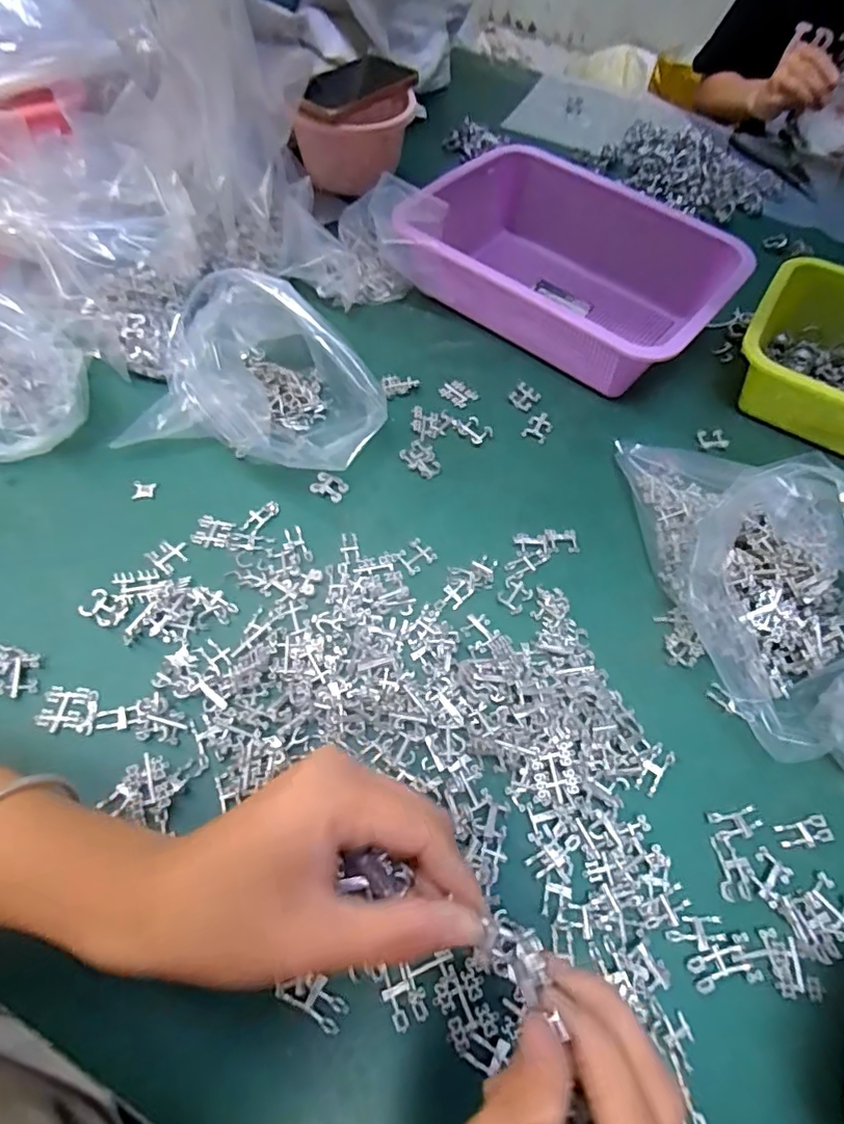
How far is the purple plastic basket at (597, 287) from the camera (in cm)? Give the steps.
Endpoints: (429, 184), (698, 336)
True span ≈ 30.8 cm
Span in pixels = √((698 - 429)² + (336 - 184)²) = 309 px
Focal length ≈ 590 px
Distance from the camera = focal length × true span / span in pixels = 590 × 30.8 / 309 = 58.8 cm
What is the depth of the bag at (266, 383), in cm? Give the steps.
Endpoints: (129, 426), (384, 424)
True span ≈ 20.2 cm
Span in pixels = √((384 - 129)² + (426 - 424)²) = 255 px
Distance from the camera = focal length × true span / span in pixels = 590 × 20.2 / 255 = 46.7 cm
